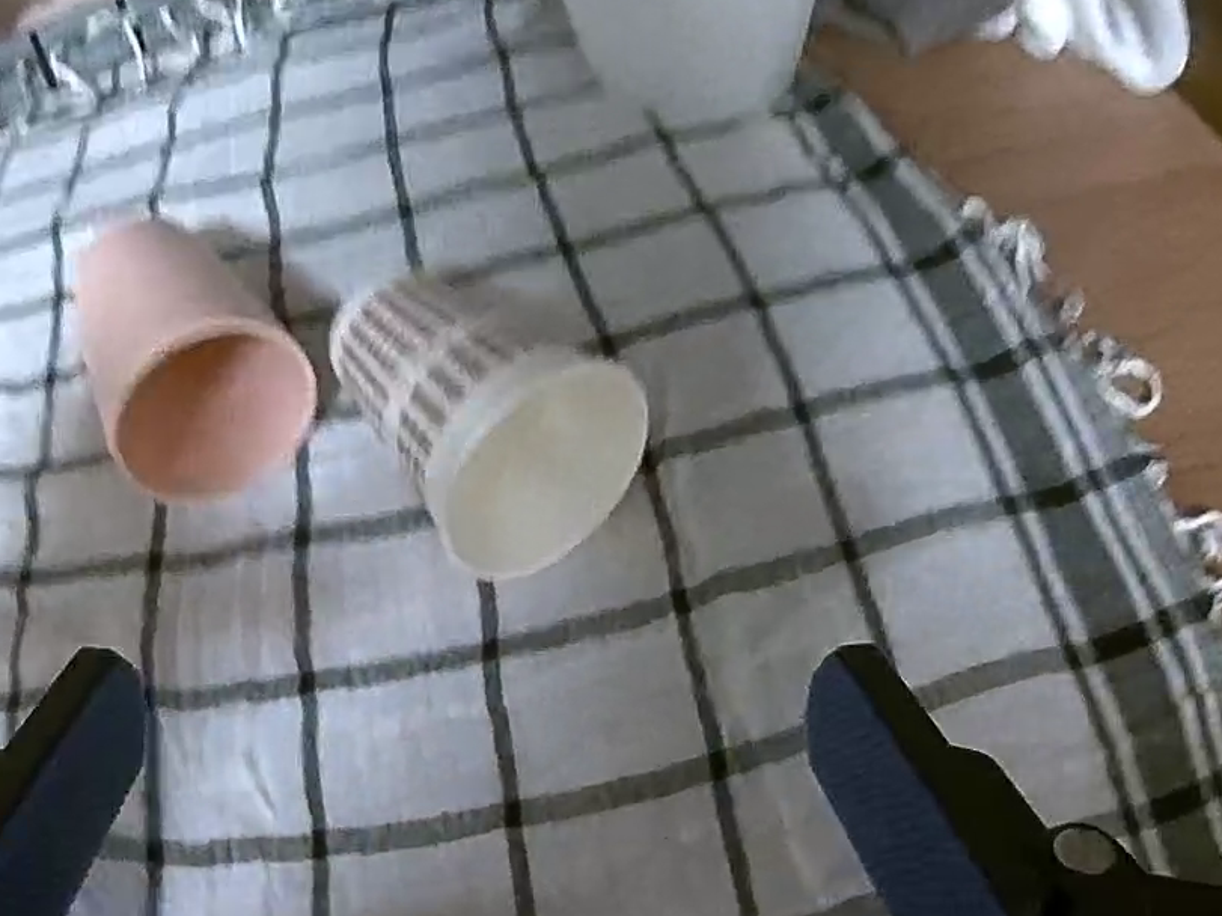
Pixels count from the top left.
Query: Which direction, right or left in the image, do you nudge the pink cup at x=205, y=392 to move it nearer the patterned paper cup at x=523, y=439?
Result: right
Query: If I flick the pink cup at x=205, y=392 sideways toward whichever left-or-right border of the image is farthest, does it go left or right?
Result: right
